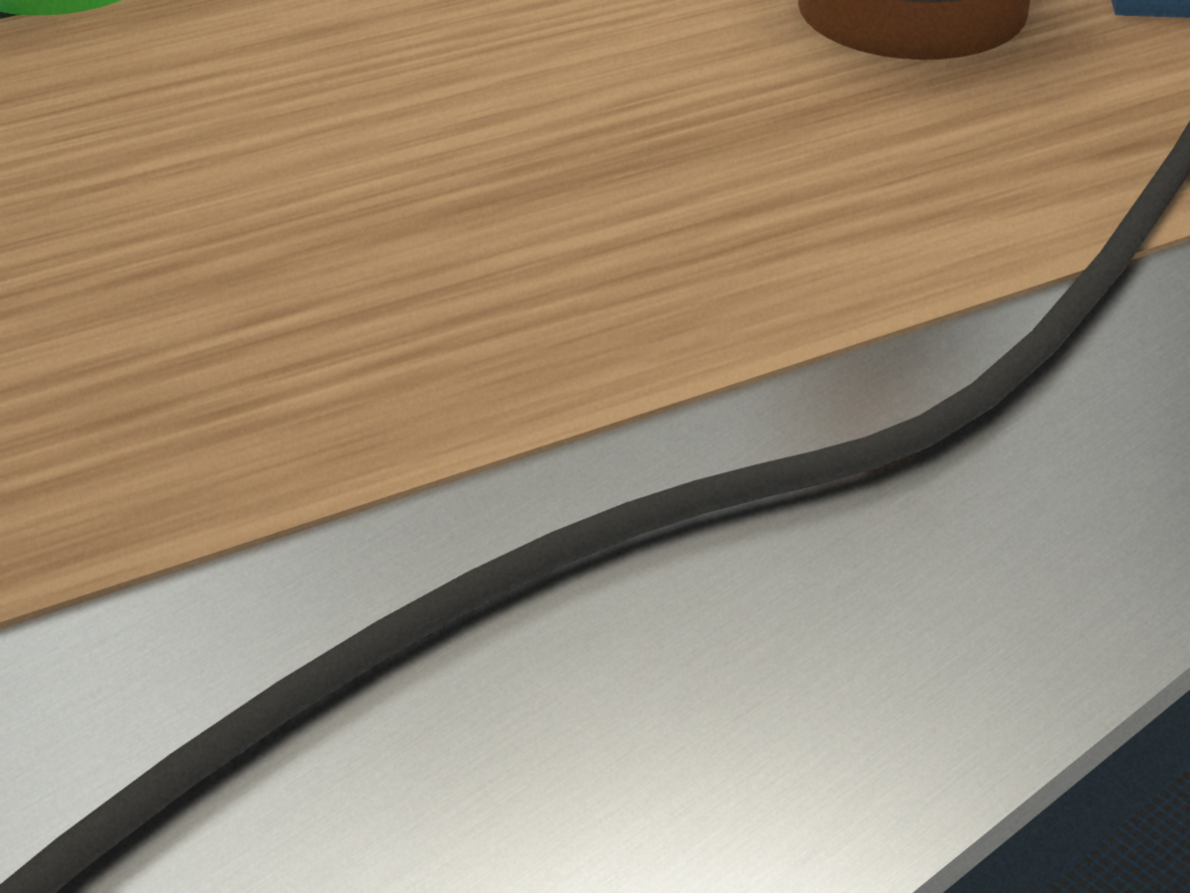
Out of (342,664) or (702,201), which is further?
(702,201)

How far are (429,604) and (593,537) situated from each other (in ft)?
0.102

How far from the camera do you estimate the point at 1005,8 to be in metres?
0.446

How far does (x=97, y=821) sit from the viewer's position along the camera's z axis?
265mm

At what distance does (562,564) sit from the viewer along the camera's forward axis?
1.018 ft

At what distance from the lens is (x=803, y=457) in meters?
0.325

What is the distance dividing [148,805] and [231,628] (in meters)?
0.042

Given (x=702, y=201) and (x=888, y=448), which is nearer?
(x=888, y=448)

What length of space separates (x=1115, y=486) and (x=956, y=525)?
31 mm

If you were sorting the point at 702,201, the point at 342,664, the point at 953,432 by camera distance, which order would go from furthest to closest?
the point at 702,201, the point at 953,432, the point at 342,664

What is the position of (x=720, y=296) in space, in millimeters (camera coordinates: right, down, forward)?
(25, -30, 373)

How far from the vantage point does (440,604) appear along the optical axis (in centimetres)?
29.9

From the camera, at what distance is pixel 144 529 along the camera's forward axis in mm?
321

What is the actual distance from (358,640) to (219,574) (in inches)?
1.41

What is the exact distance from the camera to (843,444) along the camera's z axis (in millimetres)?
328

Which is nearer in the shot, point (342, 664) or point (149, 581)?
point (342, 664)

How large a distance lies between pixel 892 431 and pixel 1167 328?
7.2 centimetres

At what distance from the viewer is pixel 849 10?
1.467ft

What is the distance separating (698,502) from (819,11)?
18.3 cm

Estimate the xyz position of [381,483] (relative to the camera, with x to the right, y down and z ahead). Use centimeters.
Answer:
(-3.8, 0.7, 33.0)

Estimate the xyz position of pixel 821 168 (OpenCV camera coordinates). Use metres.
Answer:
(0.050, -0.061, 0.410)

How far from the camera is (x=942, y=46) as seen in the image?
445mm

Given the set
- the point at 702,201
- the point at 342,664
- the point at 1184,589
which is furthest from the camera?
the point at 702,201
